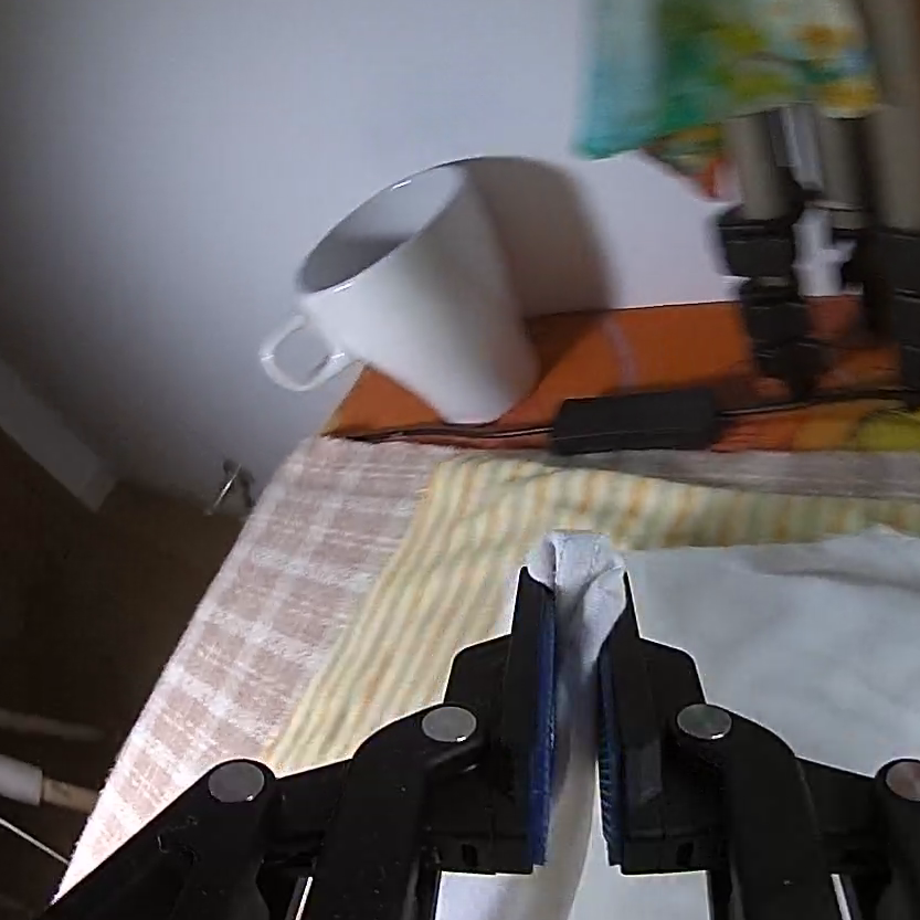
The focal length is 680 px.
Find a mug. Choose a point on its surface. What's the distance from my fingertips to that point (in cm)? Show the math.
Where the fingertips would meet: pixel (567, 601), depth ≈ 12.9 cm
Mug: pixel (425, 306), depth ≈ 25.4 cm
Forward = object depth − fingertip depth = 25.4 − 12.9 = 12.5 cm
Right of the fingertips ≈ -5.3 cm
Down from the fingertips ≈ -7.8 cm
Distance = √(forward² + right² + down²) = √(12.5² + (-5.3)² + (-7.8)²) = 15.7 cm
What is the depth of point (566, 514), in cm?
23.6
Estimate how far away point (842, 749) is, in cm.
14.1
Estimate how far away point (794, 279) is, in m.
0.199
